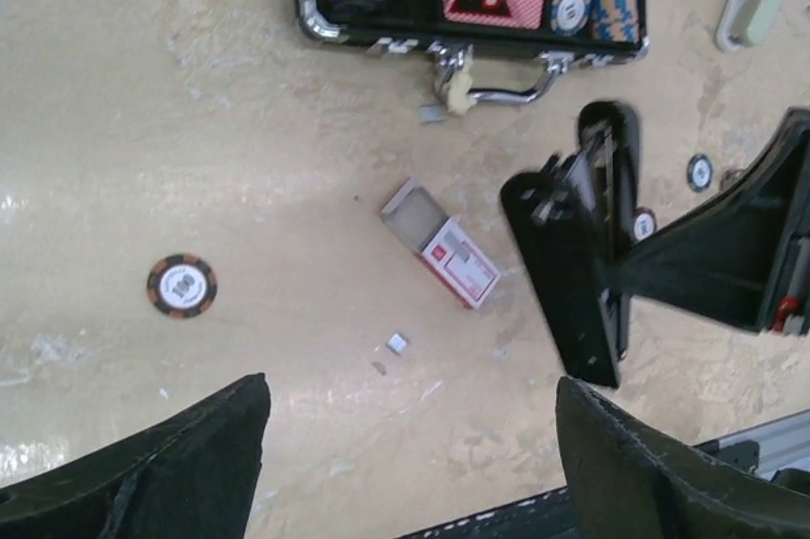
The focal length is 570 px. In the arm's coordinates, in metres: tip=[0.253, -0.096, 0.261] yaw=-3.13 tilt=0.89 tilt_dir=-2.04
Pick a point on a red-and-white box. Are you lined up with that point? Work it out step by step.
Red-and-white box: pixel (420, 222)
Going straight down, the gripper lands at: (231, 302)
Error right in the image ≈ 0.133 m
Error up in the image ≈ 0.055 m
Image right, in the arm's axes = (cos(yaw), sin(yaw)) = (cos(-3.13), sin(-3.13)) = (-1.000, -0.012)
Image up, in the arm's axes = (-sin(yaw), cos(yaw)) = (0.012, -1.000)
Move = error right * image right + error up * image up = 0.133 * (-1.000, -0.012) + 0.055 * (0.012, -1.000) = (-0.132, -0.057) m
Target = tip + move = (0.253, -0.096) + (-0.132, -0.057) = (0.121, -0.153) m
Length of the move = sqrt((-0.132)^2 + (-0.057)^2) = 0.144 m
Lined up (within 0.02 m)? 0.144 >= 0.02, so no
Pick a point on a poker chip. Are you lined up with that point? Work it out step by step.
Poker chip: pixel (180, 279)
Going straight down, the gripper lands at: (231, 302)
Error right in the image ≈ -0.030 m
Error up in the image ≈ 0.016 m
Image right, in the arm's axes = (cos(yaw), sin(yaw)) = (cos(-3.13), sin(-3.13)) = (-1.000, -0.012)
Image up, in the arm's axes = (-sin(yaw), cos(yaw)) = (0.012, -1.000)
Move = error right * image right + error up * image up = -0.030 * (-1.000, -0.012) + 0.016 * (0.012, -1.000) = (0.030, -0.016) m
Target = tip + move = (0.253, -0.096) + (0.030, -0.016) = (0.283, -0.112) m
Length of the move = sqrt(0.030^2 + (-0.016)^2) = 0.034 m
Lined up (within 0.02 m)? 0.034 >= 0.02, so no
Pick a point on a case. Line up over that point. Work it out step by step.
Case: pixel (408, 26)
Going straight down, the gripper lands at: (231, 302)
Error right in the image ≈ 0.103 m
Error up in the image ≈ 0.178 m
Image right, in the arm's axes = (cos(yaw), sin(yaw)) = (cos(-3.13), sin(-3.13)) = (-1.000, -0.012)
Image up, in the arm's axes = (-sin(yaw), cos(yaw)) = (0.012, -1.000)
Move = error right * image right + error up * image up = 0.103 * (-1.000, -0.012) + 0.178 * (0.012, -1.000) = (-0.101, -0.179) m
Target = tip + move = (0.253, -0.096) + (-0.101, -0.179) = (0.152, -0.275) m
Length of the move = sqrt((-0.101)^2 + (-0.179)^2) = 0.206 m
Lined up before the move (within 0.02 m)? 0.206 >= 0.02, so no
